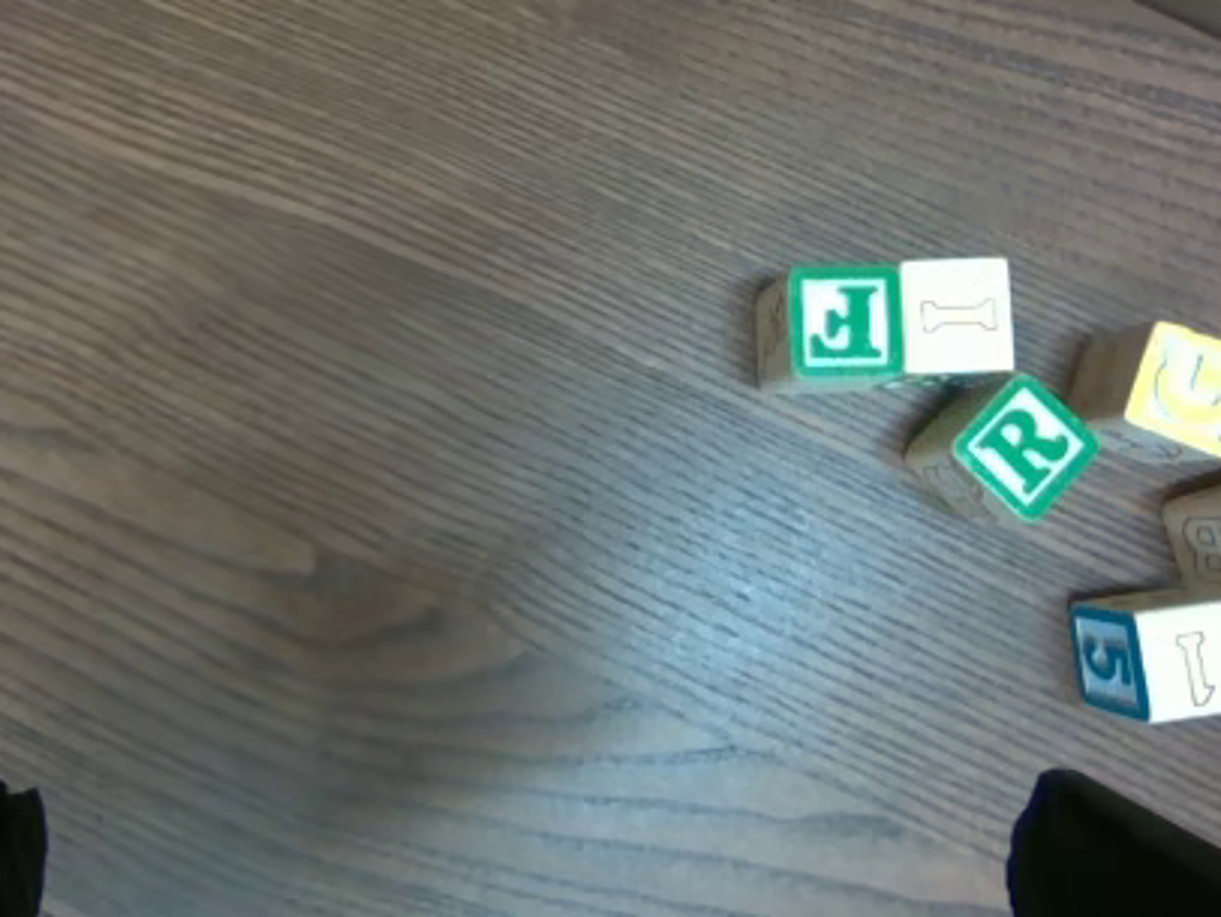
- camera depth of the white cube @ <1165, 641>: 25.2 cm
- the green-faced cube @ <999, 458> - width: 4.0 cm
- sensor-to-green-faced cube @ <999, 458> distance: 25.5 cm
